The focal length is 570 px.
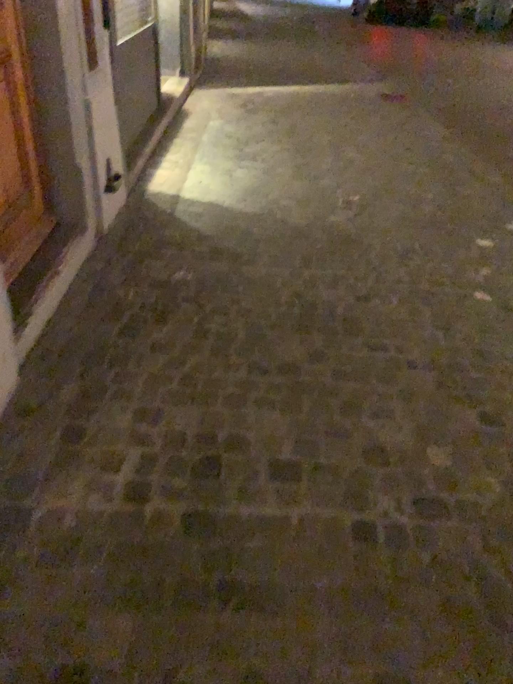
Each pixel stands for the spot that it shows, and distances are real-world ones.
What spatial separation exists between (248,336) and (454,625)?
130 cm

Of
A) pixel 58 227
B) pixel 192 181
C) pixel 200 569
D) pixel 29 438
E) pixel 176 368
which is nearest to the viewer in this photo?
pixel 200 569

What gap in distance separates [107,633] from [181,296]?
155cm

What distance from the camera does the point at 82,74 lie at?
103 inches

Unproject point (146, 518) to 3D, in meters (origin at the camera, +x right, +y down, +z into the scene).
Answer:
(-0.29, 0.50, 1.54)

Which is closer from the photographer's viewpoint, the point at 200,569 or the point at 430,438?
the point at 200,569

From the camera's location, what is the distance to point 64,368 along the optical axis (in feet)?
6.71

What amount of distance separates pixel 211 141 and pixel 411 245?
232 cm

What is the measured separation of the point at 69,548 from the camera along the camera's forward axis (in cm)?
145

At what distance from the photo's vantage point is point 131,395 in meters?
1.95

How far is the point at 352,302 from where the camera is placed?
2.66 meters

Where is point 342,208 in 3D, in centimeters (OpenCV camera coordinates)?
(57, -83, 375)

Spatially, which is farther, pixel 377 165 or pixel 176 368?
pixel 377 165

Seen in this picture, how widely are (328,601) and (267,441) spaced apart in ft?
1.83

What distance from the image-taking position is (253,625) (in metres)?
1.31

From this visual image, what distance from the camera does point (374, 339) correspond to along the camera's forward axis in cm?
240

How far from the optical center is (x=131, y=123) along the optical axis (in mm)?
3561

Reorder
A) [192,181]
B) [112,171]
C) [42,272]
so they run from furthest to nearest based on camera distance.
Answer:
1. [192,181]
2. [112,171]
3. [42,272]

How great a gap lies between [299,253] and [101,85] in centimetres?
132

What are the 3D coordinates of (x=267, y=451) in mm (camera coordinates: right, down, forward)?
(37, 366, 1787)

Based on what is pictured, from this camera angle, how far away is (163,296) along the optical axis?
2.56 m

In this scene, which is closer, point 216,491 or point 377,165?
point 216,491

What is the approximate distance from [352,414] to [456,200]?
267 cm
